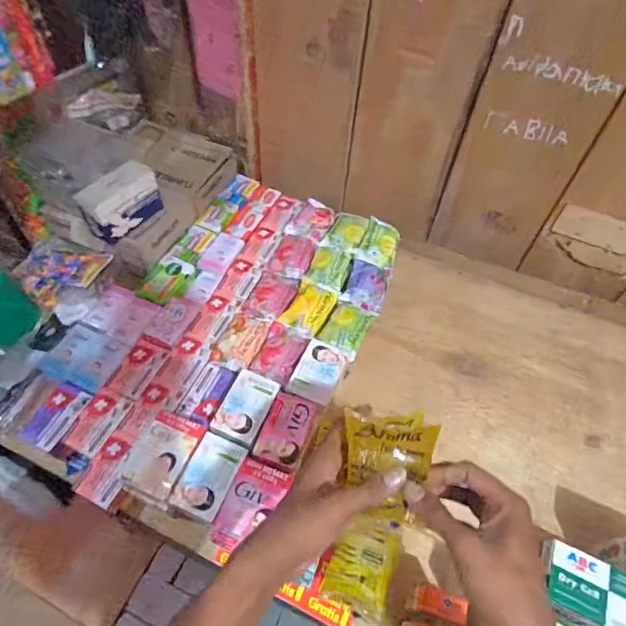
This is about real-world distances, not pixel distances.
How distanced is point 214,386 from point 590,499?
0.55 m

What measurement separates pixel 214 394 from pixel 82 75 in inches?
23.37

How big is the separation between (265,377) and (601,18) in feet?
2.10

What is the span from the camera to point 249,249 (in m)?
0.81

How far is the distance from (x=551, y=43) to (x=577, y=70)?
0.171 ft

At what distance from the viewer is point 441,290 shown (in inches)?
32.23

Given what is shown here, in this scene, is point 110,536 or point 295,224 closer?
point 295,224

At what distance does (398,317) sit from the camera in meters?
0.77

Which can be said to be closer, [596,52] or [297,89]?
[596,52]

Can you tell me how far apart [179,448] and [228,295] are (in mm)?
274

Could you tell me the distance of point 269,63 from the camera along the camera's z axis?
0.79 m

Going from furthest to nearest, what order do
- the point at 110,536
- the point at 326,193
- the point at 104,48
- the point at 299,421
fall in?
1. the point at 110,536
2. the point at 326,193
3. the point at 104,48
4. the point at 299,421

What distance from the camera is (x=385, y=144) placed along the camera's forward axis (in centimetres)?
82.8

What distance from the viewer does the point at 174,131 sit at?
1.02 meters

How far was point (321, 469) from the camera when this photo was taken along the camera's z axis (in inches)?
14.54

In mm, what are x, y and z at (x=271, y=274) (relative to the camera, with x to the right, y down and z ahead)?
(-71, -66, 767)

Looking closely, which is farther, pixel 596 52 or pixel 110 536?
pixel 110 536

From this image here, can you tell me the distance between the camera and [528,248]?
0.82m

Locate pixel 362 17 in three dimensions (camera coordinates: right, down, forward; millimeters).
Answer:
(76, -455, 689)

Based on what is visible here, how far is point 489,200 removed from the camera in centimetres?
80.8

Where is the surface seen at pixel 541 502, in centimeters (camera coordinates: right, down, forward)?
(30.7, 25.4, 60.1)

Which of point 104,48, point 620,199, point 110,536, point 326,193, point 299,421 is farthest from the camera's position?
point 110,536

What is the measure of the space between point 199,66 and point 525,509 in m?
0.85
